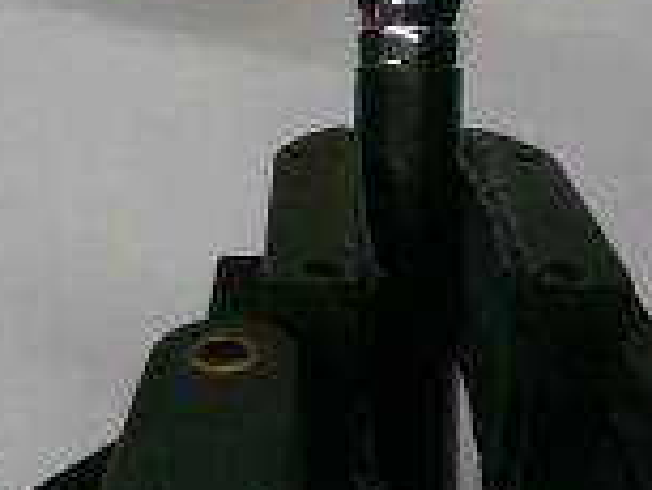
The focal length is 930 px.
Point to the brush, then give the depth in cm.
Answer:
(406, 91), 8.4 cm

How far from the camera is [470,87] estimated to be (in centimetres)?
20.4

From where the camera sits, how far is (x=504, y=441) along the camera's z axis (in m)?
0.077

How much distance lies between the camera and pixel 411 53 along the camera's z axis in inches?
3.29

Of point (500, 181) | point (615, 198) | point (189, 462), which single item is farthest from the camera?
point (615, 198)

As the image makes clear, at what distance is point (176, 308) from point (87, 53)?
93mm

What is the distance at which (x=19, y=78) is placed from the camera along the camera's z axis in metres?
0.230

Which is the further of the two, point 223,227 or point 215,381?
point 223,227

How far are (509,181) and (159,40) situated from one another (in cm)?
16.8

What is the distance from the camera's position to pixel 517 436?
7.7 centimetres

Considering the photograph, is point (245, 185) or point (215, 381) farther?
point (245, 185)

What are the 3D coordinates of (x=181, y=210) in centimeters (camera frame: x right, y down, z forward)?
(-3.0, -0.7, 19.0)

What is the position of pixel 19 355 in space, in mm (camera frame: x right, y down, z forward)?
(-56, 20, 170)

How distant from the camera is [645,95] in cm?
19.5

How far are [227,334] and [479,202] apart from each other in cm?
2.7

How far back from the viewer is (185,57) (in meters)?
0.227

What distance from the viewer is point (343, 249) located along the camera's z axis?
2.99 inches
